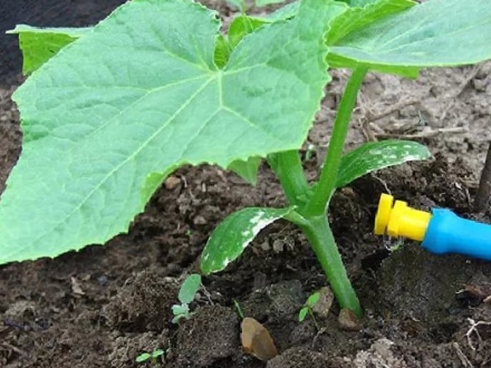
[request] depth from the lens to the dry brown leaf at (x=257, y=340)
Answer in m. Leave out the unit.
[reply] 0.489
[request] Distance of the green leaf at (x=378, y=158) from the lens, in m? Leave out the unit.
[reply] 0.483
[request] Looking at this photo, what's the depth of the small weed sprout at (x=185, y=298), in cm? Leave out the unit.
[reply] 50.1
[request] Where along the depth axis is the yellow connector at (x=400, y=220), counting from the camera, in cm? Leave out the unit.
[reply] 48.7
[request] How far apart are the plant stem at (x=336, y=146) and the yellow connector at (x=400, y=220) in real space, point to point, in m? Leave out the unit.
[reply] 0.043
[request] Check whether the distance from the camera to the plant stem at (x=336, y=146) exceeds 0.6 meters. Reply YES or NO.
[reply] NO
